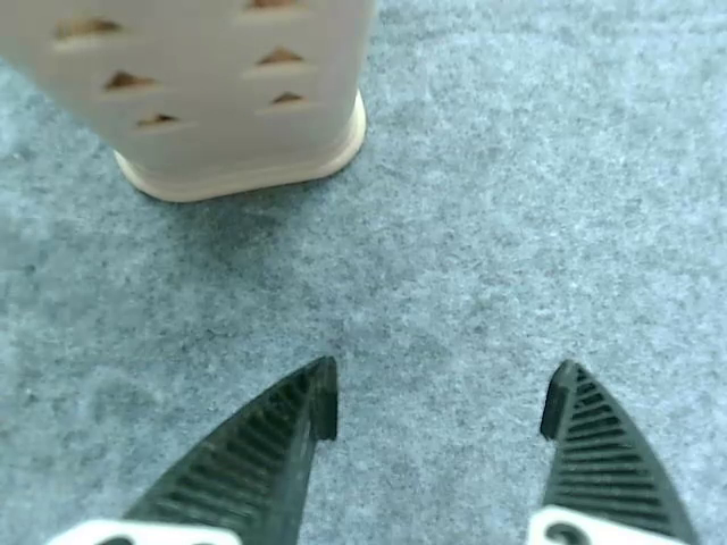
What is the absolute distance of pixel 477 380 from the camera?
0.153 metres

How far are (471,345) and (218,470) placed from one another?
0.087m

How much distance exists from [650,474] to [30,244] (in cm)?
15.9

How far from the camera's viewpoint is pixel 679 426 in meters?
0.158

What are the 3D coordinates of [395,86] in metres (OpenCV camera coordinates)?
(0.006, -0.058, 0.159)

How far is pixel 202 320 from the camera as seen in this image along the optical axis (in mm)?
146

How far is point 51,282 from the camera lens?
0.143m

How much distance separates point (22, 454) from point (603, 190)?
0.608 feet

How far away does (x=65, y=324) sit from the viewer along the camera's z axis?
0.142 metres

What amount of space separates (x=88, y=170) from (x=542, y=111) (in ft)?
0.452

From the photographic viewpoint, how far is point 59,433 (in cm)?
13.9

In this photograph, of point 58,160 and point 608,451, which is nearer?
point 608,451

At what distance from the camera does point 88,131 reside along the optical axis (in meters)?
0.148

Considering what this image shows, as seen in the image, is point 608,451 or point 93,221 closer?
point 608,451

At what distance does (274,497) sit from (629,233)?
0.439 ft

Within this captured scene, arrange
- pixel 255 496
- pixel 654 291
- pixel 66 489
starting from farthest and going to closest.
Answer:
pixel 654 291, pixel 66 489, pixel 255 496

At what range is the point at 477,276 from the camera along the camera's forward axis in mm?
156

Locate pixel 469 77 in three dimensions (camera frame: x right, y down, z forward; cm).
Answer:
(3.0, -6.2, 16.2)

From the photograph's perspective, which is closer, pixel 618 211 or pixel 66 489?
pixel 66 489

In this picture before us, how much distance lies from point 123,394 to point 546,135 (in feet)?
0.483

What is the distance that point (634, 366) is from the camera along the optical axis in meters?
0.158

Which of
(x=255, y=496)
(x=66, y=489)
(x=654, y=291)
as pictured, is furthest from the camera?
(x=654, y=291)

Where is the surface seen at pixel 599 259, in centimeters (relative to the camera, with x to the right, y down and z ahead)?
(7.0, -0.4, 16.1)
